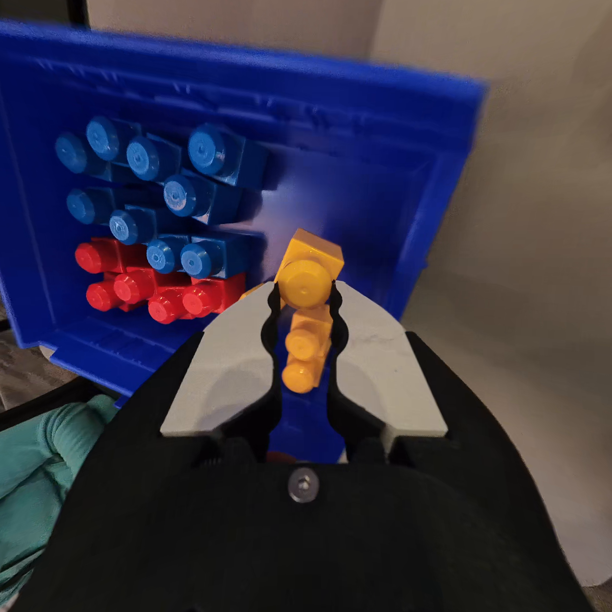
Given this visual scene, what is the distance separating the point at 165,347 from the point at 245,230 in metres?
0.135

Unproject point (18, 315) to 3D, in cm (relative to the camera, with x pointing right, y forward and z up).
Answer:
(-23.5, 20.9, -0.8)

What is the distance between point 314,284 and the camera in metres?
0.123

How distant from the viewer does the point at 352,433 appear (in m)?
0.071

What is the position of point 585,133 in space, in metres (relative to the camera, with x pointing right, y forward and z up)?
(0.165, 0.152, 0.102)

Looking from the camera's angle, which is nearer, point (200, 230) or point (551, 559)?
point (551, 559)

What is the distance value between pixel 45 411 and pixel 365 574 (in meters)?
1.007

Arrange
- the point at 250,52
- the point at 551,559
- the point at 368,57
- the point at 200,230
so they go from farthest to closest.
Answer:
the point at 200,230
the point at 368,57
the point at 250,52
the point at 551,559

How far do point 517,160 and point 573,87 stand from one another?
0.040 meters

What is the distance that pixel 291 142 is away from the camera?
0.599 ft

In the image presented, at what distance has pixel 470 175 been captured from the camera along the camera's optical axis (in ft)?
0.571

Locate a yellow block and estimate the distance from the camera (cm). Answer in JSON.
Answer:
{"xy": [306, 269], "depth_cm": 12.0}

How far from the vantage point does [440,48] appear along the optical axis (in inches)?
6.15

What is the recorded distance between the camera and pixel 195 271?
0.631 ft

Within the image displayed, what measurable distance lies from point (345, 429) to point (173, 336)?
236 mm

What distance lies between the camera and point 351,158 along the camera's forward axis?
0.185 m

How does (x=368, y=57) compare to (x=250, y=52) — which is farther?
(x=368, y=57)

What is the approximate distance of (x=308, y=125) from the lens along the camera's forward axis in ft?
0.471
